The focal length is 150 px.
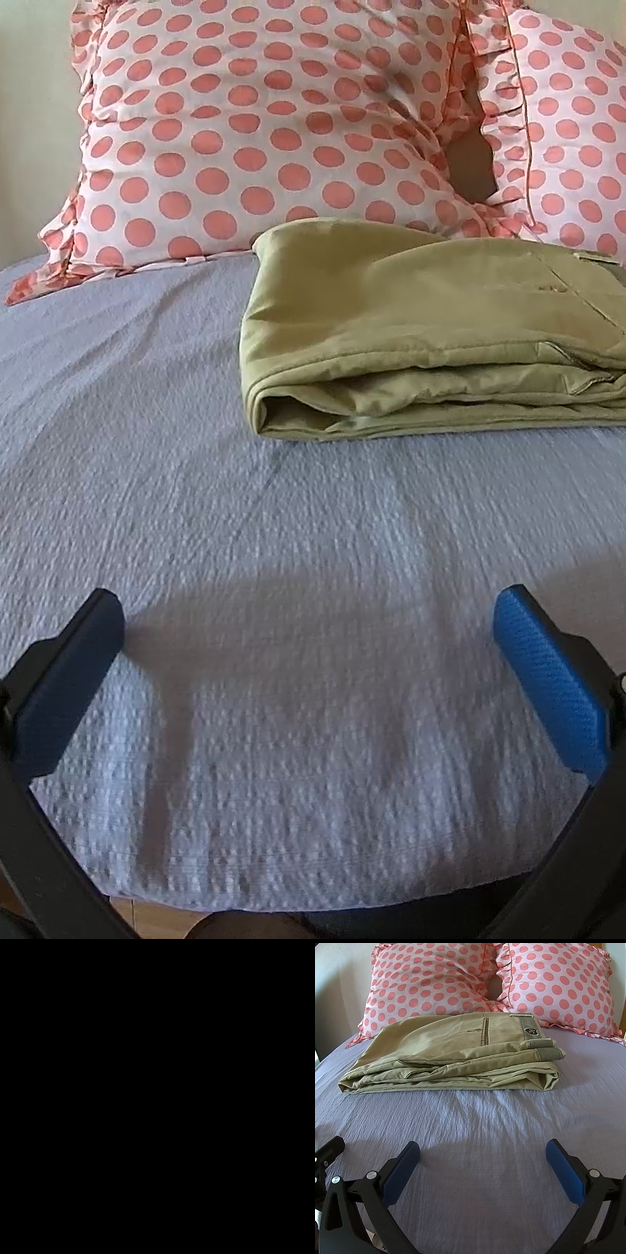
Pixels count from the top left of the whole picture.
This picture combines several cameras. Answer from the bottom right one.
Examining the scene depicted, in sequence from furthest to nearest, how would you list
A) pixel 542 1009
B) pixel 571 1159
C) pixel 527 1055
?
pixel 542 1009 → pixel 527 1055 → pixel 571 1159

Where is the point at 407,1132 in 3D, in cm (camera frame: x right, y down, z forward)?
(-6.0, 3.1, 13.1)

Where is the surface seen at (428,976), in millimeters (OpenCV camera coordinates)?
(-127, -342, 311)

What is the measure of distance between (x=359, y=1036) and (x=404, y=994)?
0.218 meters

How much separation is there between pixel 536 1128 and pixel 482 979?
465mm

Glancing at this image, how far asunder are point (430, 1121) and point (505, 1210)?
100mm

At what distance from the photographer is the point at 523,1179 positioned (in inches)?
3.84

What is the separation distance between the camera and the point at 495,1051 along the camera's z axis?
5.94 inches

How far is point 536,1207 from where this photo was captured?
0.081m

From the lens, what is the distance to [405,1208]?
83 millimetres

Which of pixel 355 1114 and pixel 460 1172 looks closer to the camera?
pixel 460 1172

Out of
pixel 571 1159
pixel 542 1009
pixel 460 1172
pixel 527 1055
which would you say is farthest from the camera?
pixel 542 1009

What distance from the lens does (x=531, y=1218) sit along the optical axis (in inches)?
2.98

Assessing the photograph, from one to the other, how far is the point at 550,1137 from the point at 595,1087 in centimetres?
11.7

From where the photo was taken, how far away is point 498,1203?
0.087m

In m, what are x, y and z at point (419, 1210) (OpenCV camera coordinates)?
(-0.040, 0.081, 0.083)

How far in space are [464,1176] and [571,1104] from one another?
13.1 centimetres

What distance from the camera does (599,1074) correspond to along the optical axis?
0.574 feet

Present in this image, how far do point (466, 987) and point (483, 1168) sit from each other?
1.383 feet

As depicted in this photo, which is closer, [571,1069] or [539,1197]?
[539,1197]

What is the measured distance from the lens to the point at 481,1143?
12.0 centimetres

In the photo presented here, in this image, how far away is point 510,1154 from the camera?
112mm

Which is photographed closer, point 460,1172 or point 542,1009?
point 460,1172
